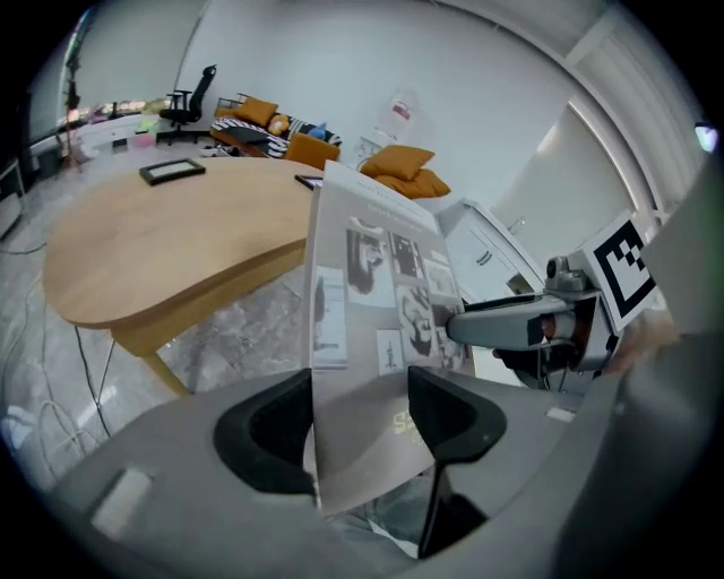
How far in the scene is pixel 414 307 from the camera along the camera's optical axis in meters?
0.12

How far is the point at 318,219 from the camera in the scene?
108mm

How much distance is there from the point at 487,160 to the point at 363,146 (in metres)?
1.09

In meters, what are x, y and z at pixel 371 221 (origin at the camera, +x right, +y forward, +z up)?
(0.007, 0.124, 0.052)

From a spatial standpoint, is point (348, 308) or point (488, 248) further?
point (488, 248)

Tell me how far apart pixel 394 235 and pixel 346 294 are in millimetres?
64

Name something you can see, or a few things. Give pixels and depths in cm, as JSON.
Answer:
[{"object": "cover", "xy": [372, 304], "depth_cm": 10.5}]

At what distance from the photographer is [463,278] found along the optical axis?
122.9 cm

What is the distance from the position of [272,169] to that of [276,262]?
16.80 inches

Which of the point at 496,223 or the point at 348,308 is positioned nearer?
the point at 348,308

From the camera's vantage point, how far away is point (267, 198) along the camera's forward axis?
0.35 meters

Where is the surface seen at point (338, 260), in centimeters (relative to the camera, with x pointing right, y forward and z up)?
(-1.5, 10.4, 1.8)

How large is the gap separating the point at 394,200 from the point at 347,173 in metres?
0.05

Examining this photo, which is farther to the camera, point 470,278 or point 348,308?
point 470,278

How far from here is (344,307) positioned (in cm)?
9.8

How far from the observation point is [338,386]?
8.2cm

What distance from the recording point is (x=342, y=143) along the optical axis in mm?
1495

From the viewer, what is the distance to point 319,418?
0.07 m
